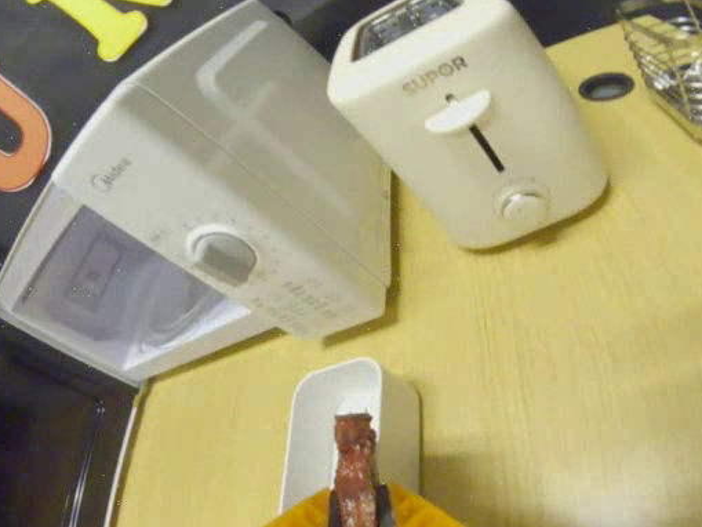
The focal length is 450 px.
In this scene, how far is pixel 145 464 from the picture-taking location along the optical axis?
1.393 feet

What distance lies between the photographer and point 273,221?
25.0 centimetres

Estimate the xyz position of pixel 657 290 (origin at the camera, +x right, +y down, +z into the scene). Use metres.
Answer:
(0.172, 0.011, 0.205)

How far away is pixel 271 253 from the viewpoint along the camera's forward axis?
26.4 cm

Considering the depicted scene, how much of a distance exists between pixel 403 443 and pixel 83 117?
30.69 inches

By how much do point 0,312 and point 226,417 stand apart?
12.67 inches

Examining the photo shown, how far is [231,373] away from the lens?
42.1cm

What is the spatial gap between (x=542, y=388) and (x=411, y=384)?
0.294ft

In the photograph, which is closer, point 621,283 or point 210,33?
point 621,283

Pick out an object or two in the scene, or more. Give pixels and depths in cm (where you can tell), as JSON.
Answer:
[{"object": "pale wooden table", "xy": [694, 363], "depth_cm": 16.6}, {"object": "cream toaster", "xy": [468, 122], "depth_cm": 21.1}, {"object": "white rectangular dish", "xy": [312, 440], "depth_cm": 25.4}, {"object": "white microwave oven", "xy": [226, 211], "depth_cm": 23.8}, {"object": "food", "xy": [357, 487], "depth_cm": 11.5}, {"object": "wire basket", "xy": [694, 66]}]

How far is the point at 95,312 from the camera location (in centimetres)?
51.2

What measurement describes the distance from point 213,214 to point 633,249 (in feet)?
0.819

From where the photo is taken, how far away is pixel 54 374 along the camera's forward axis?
436mm

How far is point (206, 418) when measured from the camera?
40.1 cm

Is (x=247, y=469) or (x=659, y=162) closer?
(x=659, y=162)

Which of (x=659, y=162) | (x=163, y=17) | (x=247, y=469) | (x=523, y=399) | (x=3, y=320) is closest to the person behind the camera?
(x=523, y=399)

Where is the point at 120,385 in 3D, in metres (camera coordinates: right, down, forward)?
(-0.299, 0.171, 0.495)

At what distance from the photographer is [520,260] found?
283 millimetres
